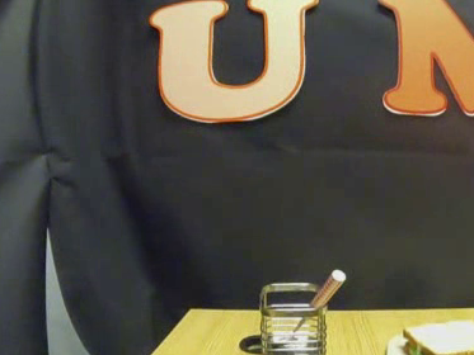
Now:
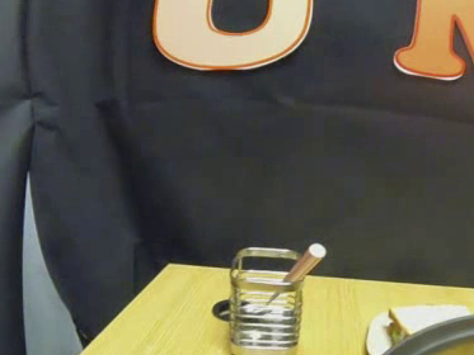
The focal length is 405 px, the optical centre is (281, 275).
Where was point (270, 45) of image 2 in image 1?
[269, 95]
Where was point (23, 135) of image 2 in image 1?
[41, 190]
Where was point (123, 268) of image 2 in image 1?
[143, 318]
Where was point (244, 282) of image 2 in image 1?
[272, 311]
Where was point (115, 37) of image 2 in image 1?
[121, 90]
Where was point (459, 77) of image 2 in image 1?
[443, 112]
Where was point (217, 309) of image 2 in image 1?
[245, 345]
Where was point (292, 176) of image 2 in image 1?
[300, 218]
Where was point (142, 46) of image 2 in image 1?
[149, 100]
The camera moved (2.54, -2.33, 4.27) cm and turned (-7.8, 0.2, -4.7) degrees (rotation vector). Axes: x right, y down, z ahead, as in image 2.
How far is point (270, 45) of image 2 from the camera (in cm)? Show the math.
Match in image 1: (269, 95)
Lens distortion: too large to triangulate
Depth by eye ≈ 55.8 cm
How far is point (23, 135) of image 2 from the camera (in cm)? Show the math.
Match in image 1: (41, 190)
Lens distortion: too large to triangulate
Depth by eye ≈ 57.7 cm
